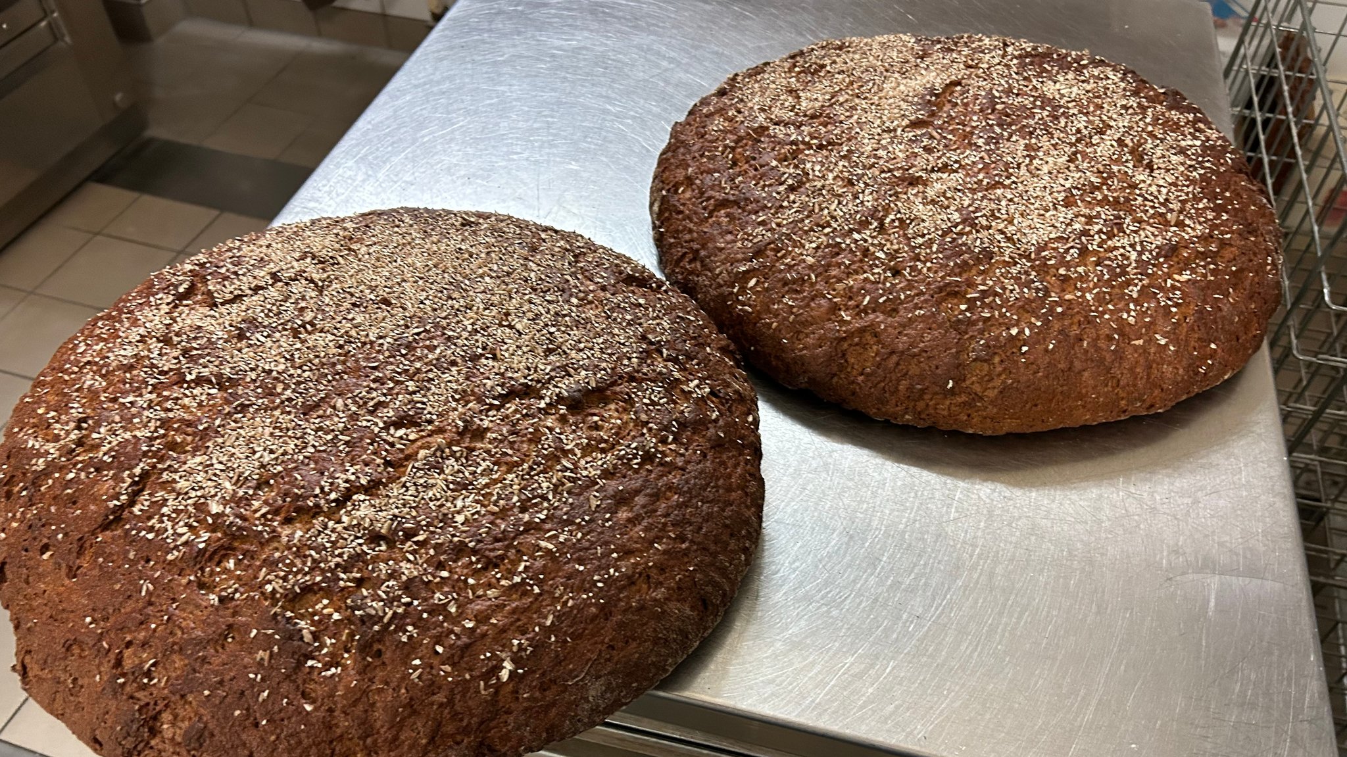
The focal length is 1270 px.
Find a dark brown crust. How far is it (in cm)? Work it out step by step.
Position in the image: (866, 197)
Endpoints: (656, 186), (1276, 283)
Size in the image = sqrt((1276 - 656)^2 + (283 - 186)^2) = 628 px
Physical size: about 36.0 cm
Depth = focal length * physical size / size in the image = 1270 * 36.0 / 628 = 72.8 cm
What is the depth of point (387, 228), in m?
0.734
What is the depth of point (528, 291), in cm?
70.6
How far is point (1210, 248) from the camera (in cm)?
72.4
